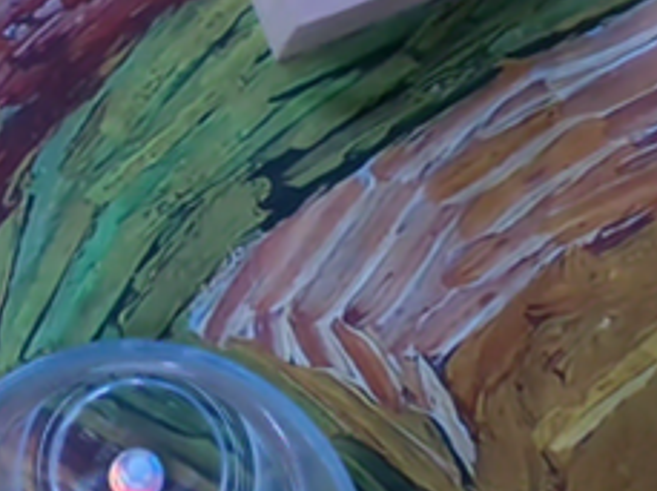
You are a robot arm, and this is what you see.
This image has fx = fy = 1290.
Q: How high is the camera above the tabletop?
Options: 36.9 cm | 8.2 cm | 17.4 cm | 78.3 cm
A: 36.9 cm
